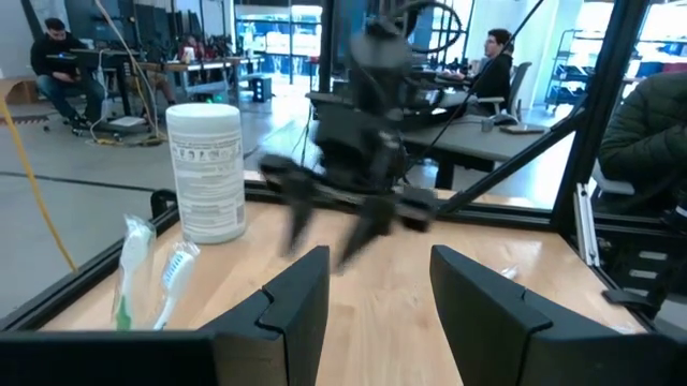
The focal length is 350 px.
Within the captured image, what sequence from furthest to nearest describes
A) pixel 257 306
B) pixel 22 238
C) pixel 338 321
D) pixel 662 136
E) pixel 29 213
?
1. pixel 29 213
2. pixel 22 238
3. pixel 662 136
4. pixel 338 321
5. pixel 257 306

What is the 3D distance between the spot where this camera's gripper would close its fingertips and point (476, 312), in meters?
0.038

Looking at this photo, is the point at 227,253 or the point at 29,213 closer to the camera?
the point at 227,253

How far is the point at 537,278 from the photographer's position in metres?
0.524

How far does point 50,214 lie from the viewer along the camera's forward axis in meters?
2.291

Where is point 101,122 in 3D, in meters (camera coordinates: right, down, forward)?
(-2.754, -0.830, 3.874)

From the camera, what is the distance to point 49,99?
3.629m

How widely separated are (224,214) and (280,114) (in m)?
4.536

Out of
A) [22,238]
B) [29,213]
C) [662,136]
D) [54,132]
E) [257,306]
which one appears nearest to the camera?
[257,306]

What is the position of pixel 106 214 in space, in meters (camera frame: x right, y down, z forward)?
(-1.626, 0.126, 2.340)

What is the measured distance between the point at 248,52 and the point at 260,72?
30.9 centimetres

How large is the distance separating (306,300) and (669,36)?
17.103 feet

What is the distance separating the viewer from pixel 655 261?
0.655 m

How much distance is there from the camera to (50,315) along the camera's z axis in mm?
398

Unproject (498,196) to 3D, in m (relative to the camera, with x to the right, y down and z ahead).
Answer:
(0.348, 0.001, 0.793)

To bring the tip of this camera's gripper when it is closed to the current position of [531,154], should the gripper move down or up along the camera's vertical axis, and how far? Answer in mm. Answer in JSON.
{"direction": "up", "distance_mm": 95}

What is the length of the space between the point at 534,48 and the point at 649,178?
14.019ft

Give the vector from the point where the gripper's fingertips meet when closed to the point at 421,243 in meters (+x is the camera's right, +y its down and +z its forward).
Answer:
(0.119, 0.063, 0.491)

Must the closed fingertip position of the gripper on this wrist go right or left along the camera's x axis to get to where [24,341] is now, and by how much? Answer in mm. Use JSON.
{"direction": "left", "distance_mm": 44}

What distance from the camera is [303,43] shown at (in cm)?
474.9

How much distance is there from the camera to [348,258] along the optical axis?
1.002 feet

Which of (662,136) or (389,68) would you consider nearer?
(389,68)

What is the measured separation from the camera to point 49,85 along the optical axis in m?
3.569

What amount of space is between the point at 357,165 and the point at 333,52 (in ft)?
3.115

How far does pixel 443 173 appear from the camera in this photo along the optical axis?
5.183 ft

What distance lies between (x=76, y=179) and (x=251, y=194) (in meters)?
2.924
